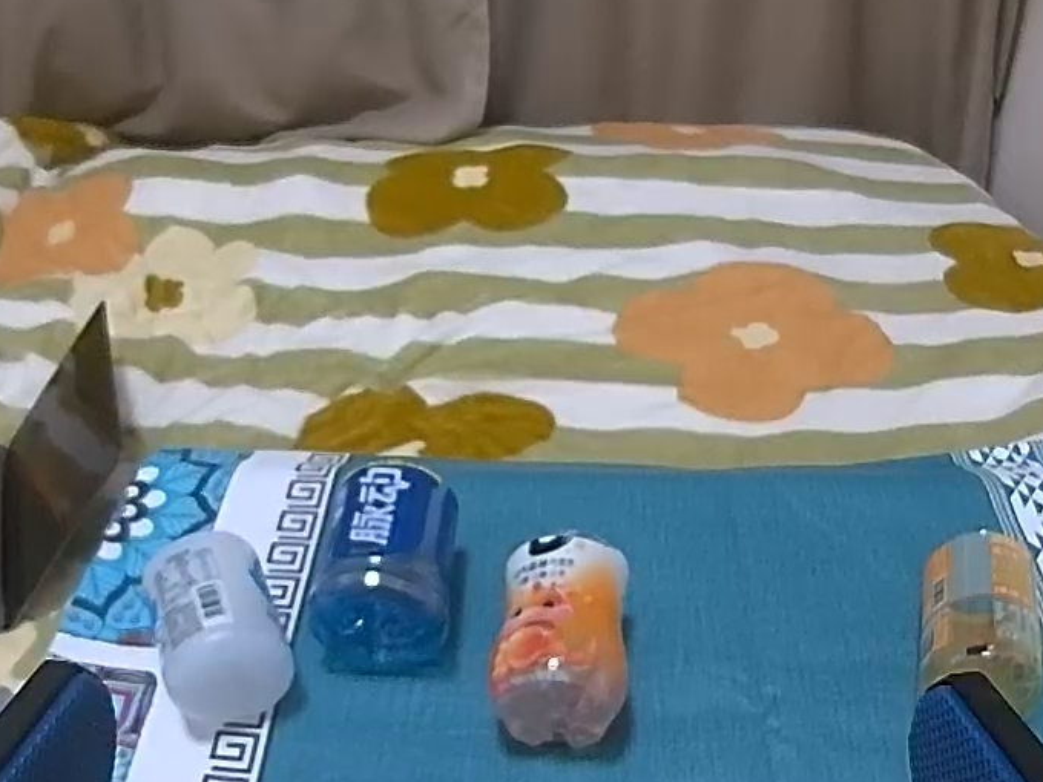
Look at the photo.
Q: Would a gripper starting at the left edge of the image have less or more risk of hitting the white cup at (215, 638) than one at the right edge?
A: more
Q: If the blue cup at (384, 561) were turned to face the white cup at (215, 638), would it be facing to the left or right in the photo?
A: left
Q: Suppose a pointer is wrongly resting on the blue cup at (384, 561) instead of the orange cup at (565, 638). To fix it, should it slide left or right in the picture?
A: right
